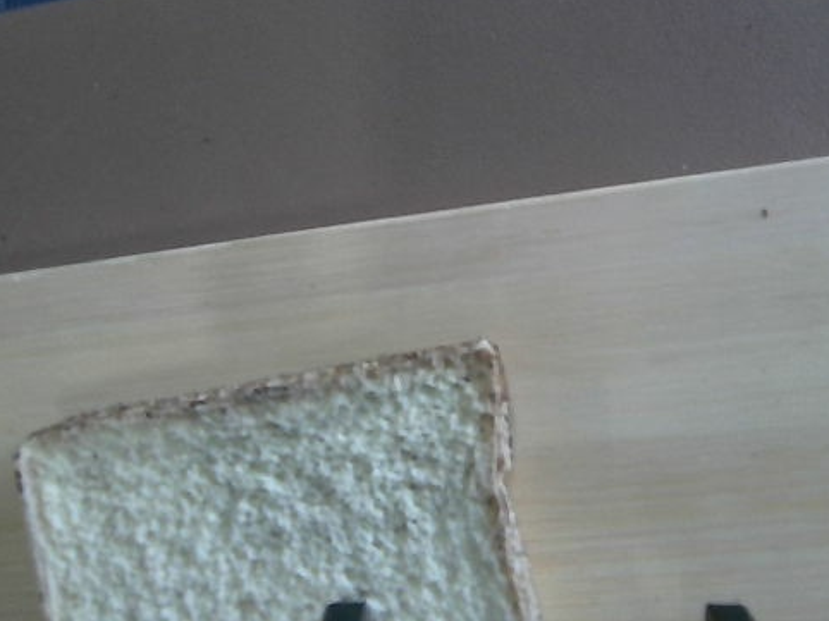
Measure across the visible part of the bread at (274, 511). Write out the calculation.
Physical size ≈ 11.2 cm
Opposite edges: (30, 544), (506, 481)
Size in pixels = √((506 - 30)² + (544 - 481)²) = 480 px
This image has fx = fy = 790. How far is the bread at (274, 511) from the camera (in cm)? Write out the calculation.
Depth = focal length × physical size / size in pixels = 790 × 11.2 / 480 = 18.4 cm
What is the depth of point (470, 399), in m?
0.169
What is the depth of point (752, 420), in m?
0.167
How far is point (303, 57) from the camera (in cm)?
20.5
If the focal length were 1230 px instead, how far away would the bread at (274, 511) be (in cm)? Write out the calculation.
Depth = focal length × physical size / size in pixels = 1230 × 11.2 / 480 = 28.7 cm
